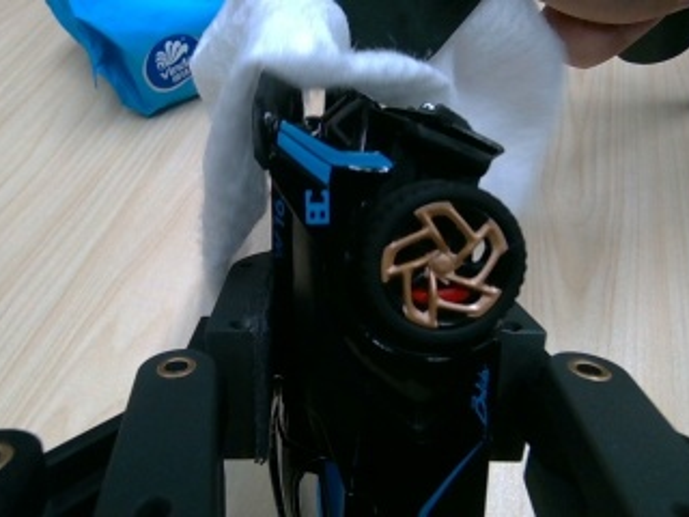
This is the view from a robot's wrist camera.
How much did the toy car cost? Can't tell from the photo
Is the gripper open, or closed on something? Closed on the toy car
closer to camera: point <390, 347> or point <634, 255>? point <390, 347>
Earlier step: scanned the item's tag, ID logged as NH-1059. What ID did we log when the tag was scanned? The logged ID was NH-1059.
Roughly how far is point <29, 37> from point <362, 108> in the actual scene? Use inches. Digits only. 14.7
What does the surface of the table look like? It has a light wood-grain pattern.
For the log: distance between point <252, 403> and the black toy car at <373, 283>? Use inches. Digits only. 1.1
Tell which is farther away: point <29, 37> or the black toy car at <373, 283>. point <29, 37>
